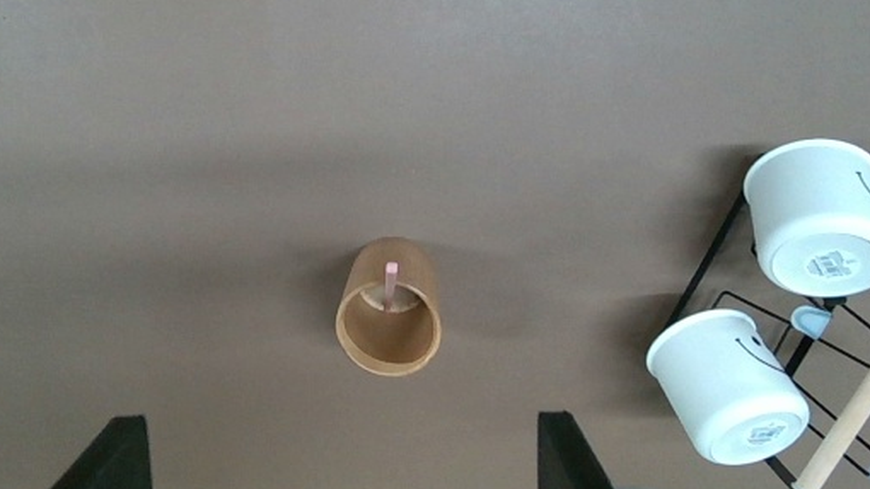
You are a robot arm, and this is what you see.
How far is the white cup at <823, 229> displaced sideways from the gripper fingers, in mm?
The lateral offset of the white cup at <823, 229> from the gripper fingertips is 315 mm right.
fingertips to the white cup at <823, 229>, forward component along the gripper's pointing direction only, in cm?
Along where the gripper points, the separation between its tips and the white cup at <823, 229> is 29.0 cm.
